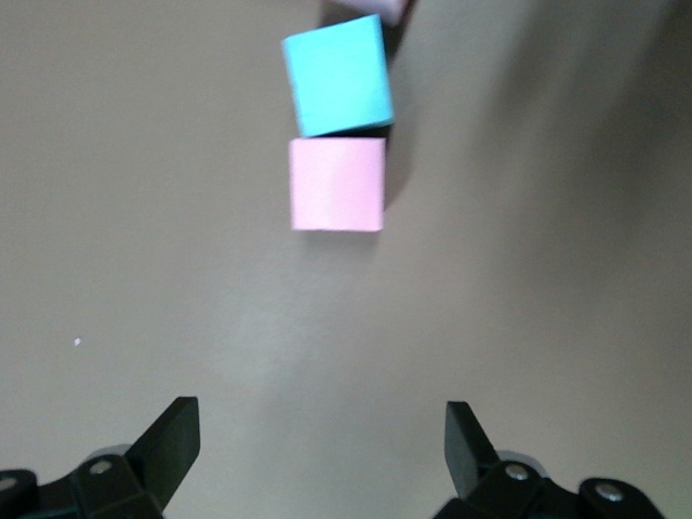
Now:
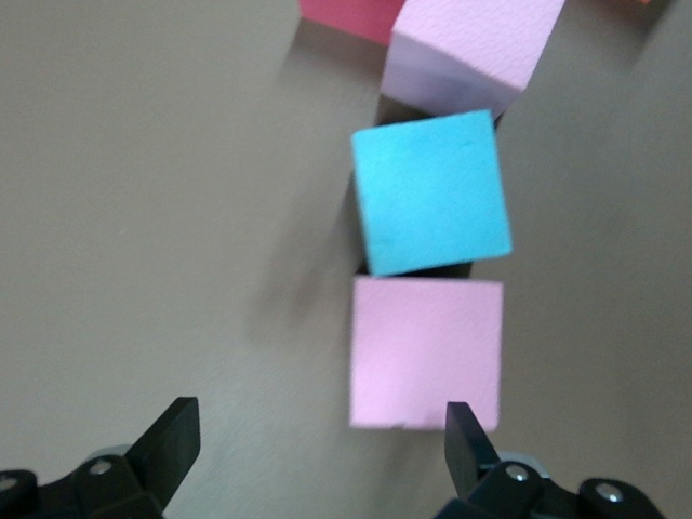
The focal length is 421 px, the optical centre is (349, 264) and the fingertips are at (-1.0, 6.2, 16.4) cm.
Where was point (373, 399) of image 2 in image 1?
[306, 214]
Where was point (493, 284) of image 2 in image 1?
[377, 140]
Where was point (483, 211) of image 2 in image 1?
[373, 90]
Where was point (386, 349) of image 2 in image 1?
[311, 184]
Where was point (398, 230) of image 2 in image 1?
[318, 106]
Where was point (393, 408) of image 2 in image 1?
[317, 219]
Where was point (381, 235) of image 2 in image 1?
[307, 109]
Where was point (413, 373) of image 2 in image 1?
[328, 198]
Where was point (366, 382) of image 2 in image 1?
[300, 204]
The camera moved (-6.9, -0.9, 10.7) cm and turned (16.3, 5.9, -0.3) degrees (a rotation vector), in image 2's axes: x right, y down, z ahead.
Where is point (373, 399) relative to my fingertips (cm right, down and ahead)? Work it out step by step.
Match in image 1: (306, 214)
Lens distortion: small
With the camera's turn undone = (306, 214) rotated by (-16.3, -5.9, 0.3) degrees = (261, 335)
Parallax in x = 261 - 373 = -112 px
Pixels from centre = 261 - 349 = -88 px
Depth = (focal length * move right - pixels from centre * move ahead) / parallax = (421 * (-6.9) - (-88) * 10.7) / (-112) = (-2904.9 - (-941.6)) / (-112) = -1963.3 / (-112) = 17.5 cm
Right of the camera = (x - centre x) * depth / focal length = (373 - 349) * 17.5 / 421 = 1.0 cm
Down from the camera = (y - centre y) * depth / focal length = (399 - 264) * 17.5 / 421 = 5.6 cm
Offset = (right, down, depth) - fingertips = (1.0, 5.6, 17.5) - (-1.0, 6.2, 16.4) = (2.0, -0.6, 1.1) cm
If I closed now, would that point be between the fingertips? maybe
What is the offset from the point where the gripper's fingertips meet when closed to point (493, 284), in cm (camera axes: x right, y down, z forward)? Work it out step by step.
Match in image 1: (377, 140)
Lens distortion: small
With the camera's turn undone = (377, 140) rotated by (-16.3, -5.9, 0.3) degrees = (333, 263)
Parallax in x = 333 - 493 = -160 px
Pixels from centre = 333 - 349 = -16 px
Depth = (focal length * move right - pixels from centre * move ahead) / parallax = (421 * (-6.9) - (-16) * 10.7) / (-160) = (-2904.9 - (-171.2)) / (-160) = -2733.7 / (-160) = 17.1 cm
Right of the camera = (x - centre x) * depth / focal length = (493 - 349) * 17.1 / 421 = 5.8 cm
Down from the camera = (y - centre y) * depth / focal length = (284 - 264) * 17.1 / 421 = 0.8 cm
Offset = (right, down, depth) - fingertips = (5.8, 0.8, 17.1) - (-1.0, 6.2, 16.4) = (6.8, -5.4, 0.7) cm
If I closed now, would that point be between the fingertips? no
